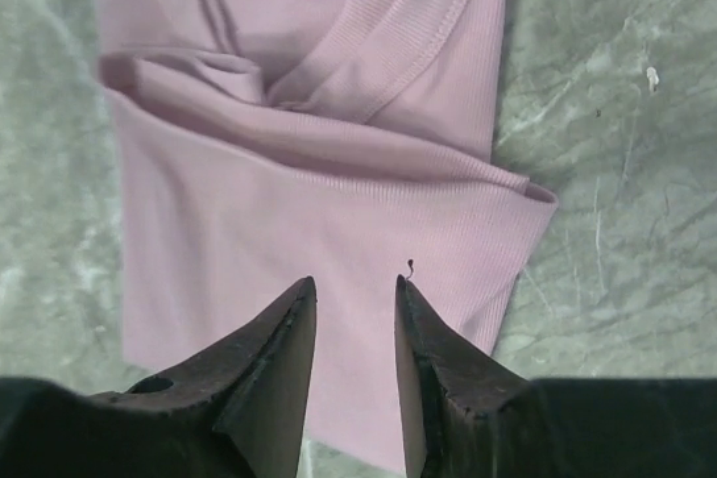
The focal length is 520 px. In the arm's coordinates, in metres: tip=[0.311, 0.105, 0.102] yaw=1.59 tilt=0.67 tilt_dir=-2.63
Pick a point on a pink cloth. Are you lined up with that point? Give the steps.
Pink cloth: pixel (301, 65)
Where the gripper would land if lowered vertically: (432, 215)
Gap right in the picture: about -0.062 m
Gap up in the picture: about 0.063 m
Picture right, in the arm's axes = (cos(yaw), sin(yaw)) = (cos(1.59), sin(1.59)) = (-0.019, 1.000)
Picture up, in the arm's axes = (-sin(yaw), cos(yaw)) = (-1.000, -0.019)
Move = gap right * picture right + gap up * picture up = -0.062 * (-0.019, 1.000) + 0.063 * (-1.000, -0.019) = (-0.062, -0.063) m
Target = tip + move = (0.311, 0.105) + (-0.062, -0.063) = (0.249, 0.042) m
Distance to move = sqrt((-0.062)^2 + (-0.063)^2) = 0.088 m
Lined up (within 0.02 m)? 0.088 >= 0.02, so no
